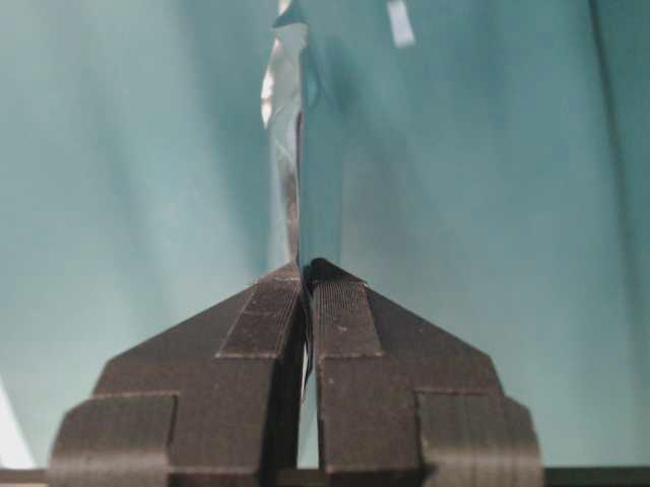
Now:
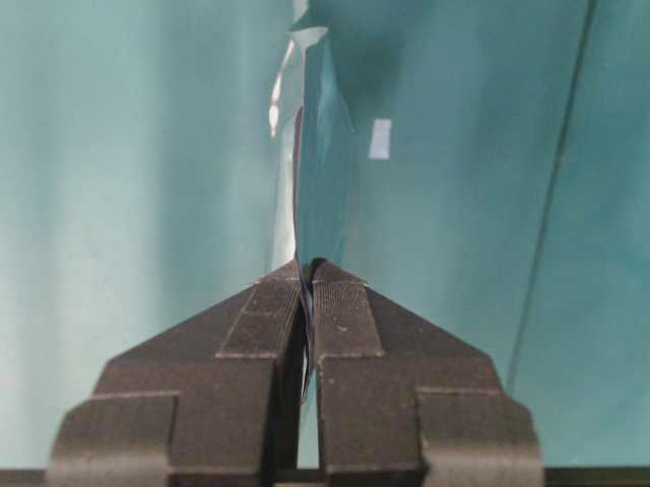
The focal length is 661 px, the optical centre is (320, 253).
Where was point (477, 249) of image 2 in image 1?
[539, 108]
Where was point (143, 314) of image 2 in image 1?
[232, 266]
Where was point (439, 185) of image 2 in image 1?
[475, 54]
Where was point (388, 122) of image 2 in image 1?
[402, 6]
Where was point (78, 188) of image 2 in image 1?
[141, 159]
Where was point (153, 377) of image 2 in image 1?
on the gripper
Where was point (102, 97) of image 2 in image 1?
[137, 69]
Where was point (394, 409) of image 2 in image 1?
on the gripper
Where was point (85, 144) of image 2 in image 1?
[136, 116]
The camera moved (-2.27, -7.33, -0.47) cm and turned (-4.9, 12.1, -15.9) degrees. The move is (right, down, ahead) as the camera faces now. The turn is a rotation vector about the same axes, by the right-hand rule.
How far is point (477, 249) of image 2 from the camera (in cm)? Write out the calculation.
Match in image 1: (539, 108)
Lens distortion: small
Corrected for the turn = (539, 108) rotated by (4.9, -12.1, 15.9) degrees = (434, 102)
Parallax in y = 102 - 249 = -147 px
Pixels from centre = 102 - 253 = -151 px
Depth = (focal length × move down - pixels from centre × move ahead) / parallax = (661 × (-7.33) - (-151) × (-0.47)) / (-147) = (-4845.13 - 70.97) / (-147) = -4916.1 / (-147) = 33.4 cm
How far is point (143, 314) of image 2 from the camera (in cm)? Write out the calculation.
Match in image 1: (232, 266)
Lens distortion: small
Corrected for the turn = (232, 266) rotated by (4.9, -12.1, 15.9) degrees = (93, 163)
Parallax in y = 163 - 314 = -151 px
Pixels from centre = 163 - 253 = -90 px
Depth = (focal length × move down - pixels from centre × move ahead) / parallax = (661 × (-7.33) - (-90) × (-0.47)) / (-151) = (-4845.13 - 42.3) / (-151) = -4887.43 / (-151) = 32.4 cm
